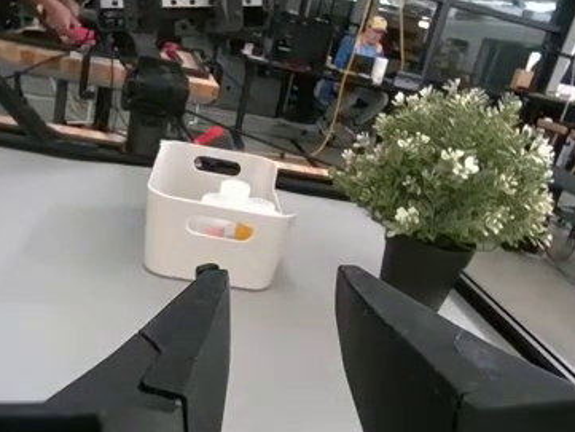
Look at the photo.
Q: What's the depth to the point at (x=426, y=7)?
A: 471.2cm
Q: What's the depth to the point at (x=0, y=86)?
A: 63.4cm
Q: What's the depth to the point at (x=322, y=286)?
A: 52.9cm
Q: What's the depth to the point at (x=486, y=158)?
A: 44.7cm
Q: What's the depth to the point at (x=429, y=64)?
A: 487.6cm
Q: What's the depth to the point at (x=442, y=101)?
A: 47.8cm
